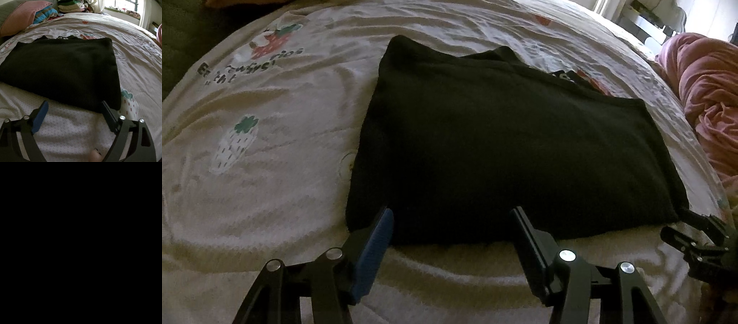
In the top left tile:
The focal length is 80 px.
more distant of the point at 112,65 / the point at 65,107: The point at 112,65.
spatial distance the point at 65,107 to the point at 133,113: 113 mm.
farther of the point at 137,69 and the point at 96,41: The point at 96,41.
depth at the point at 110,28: 350 mm.
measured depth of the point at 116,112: 80 mm.
